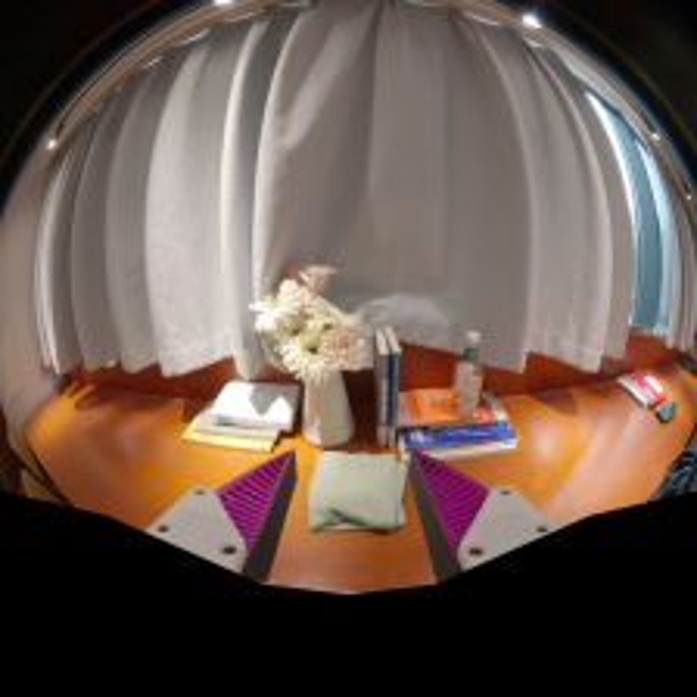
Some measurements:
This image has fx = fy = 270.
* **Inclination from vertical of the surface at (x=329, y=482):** 88°
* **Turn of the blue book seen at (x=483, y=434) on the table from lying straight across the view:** 4°
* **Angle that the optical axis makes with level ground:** 23°
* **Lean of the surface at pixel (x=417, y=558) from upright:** 90°
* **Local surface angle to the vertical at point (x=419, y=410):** 88°
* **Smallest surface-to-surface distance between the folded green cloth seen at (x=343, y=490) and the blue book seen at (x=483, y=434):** 4.5 centimeters
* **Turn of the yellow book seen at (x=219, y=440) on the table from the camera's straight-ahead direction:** 85°
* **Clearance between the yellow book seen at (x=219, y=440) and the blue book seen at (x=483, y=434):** 29.6 centimeters
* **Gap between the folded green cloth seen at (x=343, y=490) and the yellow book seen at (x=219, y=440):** 11.7 centimeters
